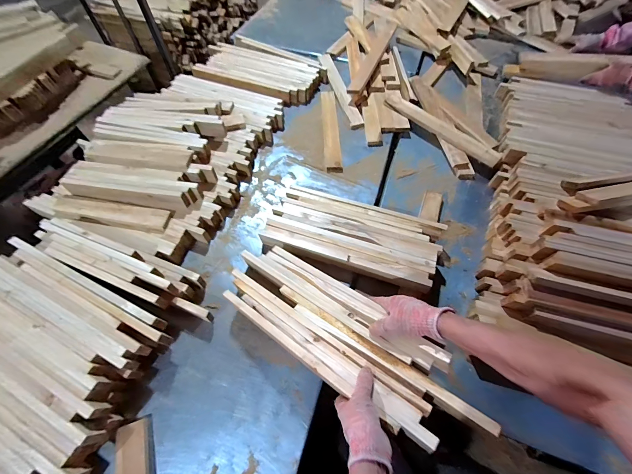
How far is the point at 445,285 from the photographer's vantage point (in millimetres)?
822

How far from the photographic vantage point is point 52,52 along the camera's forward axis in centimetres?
108.7

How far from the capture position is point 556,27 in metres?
1.517

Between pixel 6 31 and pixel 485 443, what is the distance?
255.1 centimetres

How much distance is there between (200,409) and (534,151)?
50.89 inches

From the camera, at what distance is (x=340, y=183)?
3.220 ft

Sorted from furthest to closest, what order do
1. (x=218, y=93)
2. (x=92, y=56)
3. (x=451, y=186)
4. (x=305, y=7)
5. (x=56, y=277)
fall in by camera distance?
(x=305, y=7), (x=92, y=56), (x=218, y=93), (x=451, y=186), (x=56, y=277)

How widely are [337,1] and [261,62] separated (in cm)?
79.5

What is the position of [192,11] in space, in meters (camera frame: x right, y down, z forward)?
(-0.831, -1.511, 1.872)

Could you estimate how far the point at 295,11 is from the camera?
5.370 ft

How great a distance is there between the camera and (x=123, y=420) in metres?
0.618

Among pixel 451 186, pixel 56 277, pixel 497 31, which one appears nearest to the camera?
pixel 56 277

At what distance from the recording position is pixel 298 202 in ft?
2.855

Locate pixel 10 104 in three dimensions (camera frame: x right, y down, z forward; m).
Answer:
(-1.082, -0.469, 0.989)

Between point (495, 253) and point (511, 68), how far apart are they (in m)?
0.989

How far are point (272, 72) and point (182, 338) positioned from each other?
3.628 feet

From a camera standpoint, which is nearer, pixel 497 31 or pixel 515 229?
pixel 515 229

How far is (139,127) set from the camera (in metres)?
0.942

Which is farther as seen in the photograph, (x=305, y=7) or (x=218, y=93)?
(x=305, y=7)

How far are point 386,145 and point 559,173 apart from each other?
0.558 metres

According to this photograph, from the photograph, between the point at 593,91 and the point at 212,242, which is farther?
the point at 593,91

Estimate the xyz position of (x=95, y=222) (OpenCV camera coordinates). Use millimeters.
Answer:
(-660, -43, 835)

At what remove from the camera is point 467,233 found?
908mm
